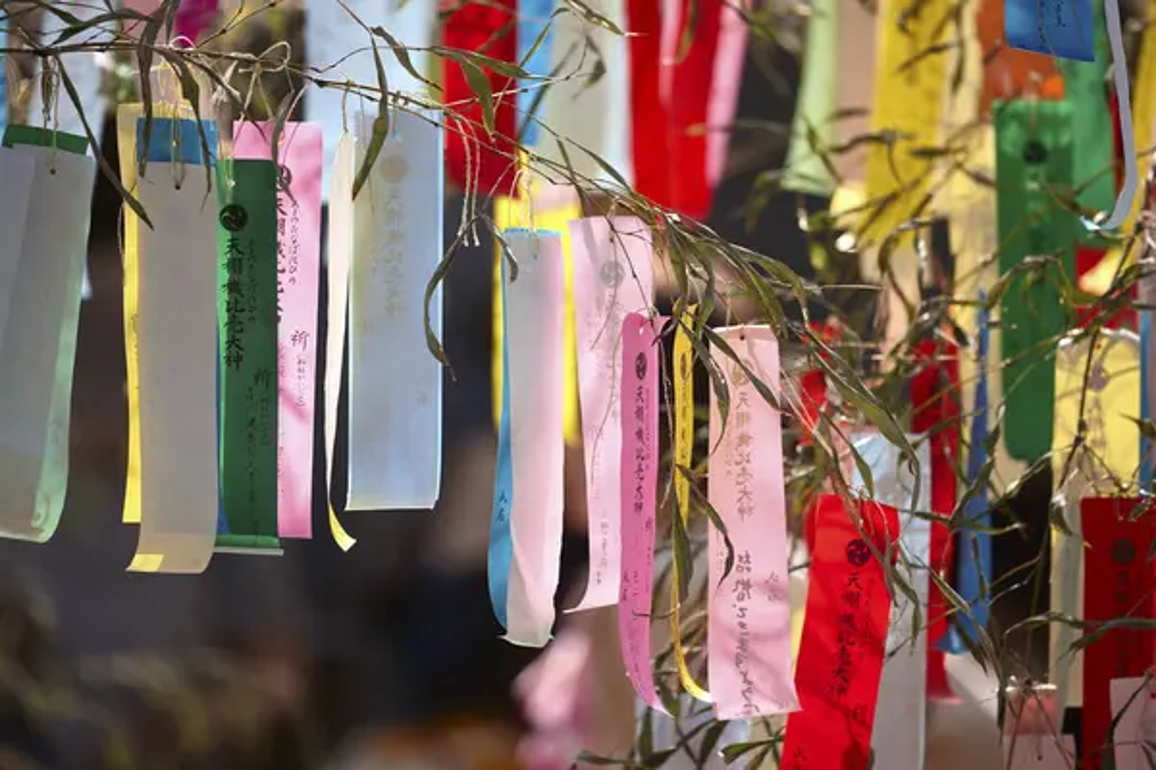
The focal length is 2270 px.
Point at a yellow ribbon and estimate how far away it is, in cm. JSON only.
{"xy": [683, 486], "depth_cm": 150.9}
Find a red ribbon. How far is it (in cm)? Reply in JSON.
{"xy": [943, 482], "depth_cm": 198.3}
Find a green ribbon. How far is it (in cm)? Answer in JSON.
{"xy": [247, 353], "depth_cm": 147.2}
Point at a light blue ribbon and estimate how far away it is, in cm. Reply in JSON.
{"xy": [503, 486], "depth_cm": 152.6}
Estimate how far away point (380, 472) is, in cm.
149.4
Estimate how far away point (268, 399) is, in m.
1.47
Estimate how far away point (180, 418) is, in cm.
144.7
